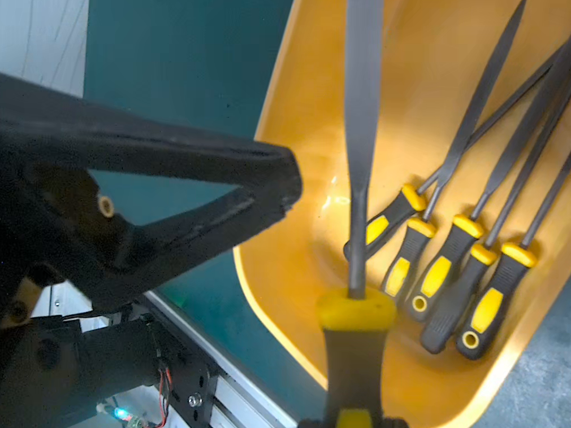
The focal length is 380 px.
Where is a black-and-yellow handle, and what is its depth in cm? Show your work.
Location: (465, 232)
Edges: (413, 318), (472, 219)
Span in pixels = √((472 - 413)² + (318 - 219)²) = 115 px
Real span ≈ 6.4 cm
Depth = focal length · real span / span in pixels = 380 · 6.4 / 115 = 21.1 cm
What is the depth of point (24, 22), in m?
0.456
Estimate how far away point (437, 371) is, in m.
0.213
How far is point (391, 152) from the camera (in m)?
0.235
